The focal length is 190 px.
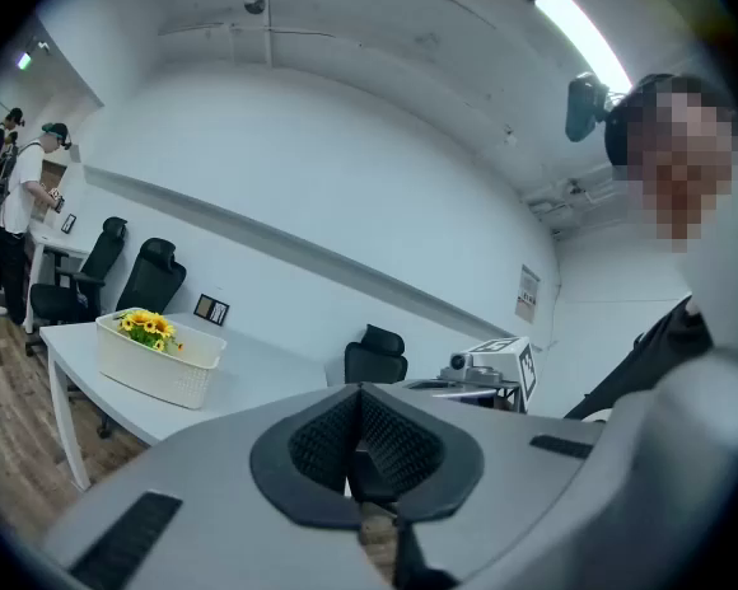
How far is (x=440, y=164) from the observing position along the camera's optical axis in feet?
4.691

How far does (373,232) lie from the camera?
1224mm

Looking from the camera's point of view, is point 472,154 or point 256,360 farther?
point 472,154

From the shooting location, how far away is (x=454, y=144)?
59.48 inches

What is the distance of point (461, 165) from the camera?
1.506 metres

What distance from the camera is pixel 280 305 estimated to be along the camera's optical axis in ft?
3.879

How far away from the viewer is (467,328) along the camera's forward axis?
161.1cm

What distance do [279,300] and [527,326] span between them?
7.593ft

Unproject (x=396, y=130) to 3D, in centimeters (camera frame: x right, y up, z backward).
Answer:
(24.7, 138.5, -131.7)

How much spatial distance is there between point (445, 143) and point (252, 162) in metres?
1.672

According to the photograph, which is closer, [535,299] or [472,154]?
[472,154]

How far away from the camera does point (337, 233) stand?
3.790 feet

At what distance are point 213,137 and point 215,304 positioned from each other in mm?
1231

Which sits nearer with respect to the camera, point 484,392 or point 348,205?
point 484,392

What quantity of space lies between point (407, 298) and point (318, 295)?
2.158 ft

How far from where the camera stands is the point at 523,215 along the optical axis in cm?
176.8

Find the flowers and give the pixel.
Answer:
(146, 327)

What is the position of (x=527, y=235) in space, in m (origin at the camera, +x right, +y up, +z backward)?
(1.765, 0.649, -1.760)
